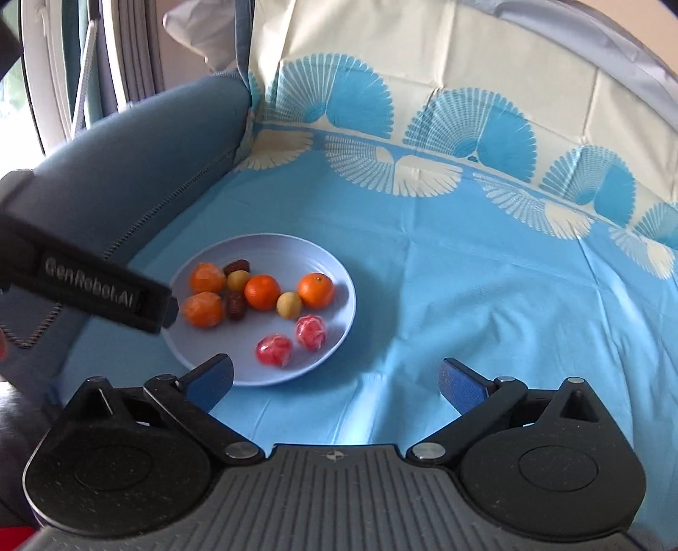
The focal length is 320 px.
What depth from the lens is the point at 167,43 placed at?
677mm

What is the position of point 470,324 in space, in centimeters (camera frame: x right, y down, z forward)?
(14.5, 4.3, 32.3)

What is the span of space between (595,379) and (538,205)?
366 millimetres

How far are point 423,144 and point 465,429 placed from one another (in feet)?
1.953

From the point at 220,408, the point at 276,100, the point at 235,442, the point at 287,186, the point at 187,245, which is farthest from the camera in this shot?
the point at 276,100

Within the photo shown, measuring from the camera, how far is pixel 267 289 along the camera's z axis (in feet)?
1.017

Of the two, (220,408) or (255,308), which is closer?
(220,408)

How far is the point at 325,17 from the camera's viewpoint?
447 millimetres

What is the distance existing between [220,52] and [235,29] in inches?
3.36

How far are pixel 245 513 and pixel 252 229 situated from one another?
39.8 centimetres

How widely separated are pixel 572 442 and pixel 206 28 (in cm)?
82.5

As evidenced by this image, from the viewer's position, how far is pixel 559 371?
0.279m

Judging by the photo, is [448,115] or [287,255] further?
[448,115]

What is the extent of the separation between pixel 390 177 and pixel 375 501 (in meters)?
0.547

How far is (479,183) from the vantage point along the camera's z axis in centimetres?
53.8

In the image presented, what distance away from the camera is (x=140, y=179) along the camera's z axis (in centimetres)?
34.8

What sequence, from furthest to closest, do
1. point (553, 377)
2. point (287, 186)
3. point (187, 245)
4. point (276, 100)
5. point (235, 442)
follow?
1. point (276, 100)
2. point (287, 186)
3. point (187, 245)
4. point (553, 377)
5. point (235, 442)

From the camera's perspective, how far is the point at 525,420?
78 mm

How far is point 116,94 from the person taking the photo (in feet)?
1.831

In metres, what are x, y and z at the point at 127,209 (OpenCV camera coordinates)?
(-0.268, -0.097, 0.334)

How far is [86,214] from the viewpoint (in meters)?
0.274

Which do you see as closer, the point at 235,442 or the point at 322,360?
the point at 235,442

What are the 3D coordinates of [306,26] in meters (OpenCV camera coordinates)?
(-0.060, -0.501, 0.463)
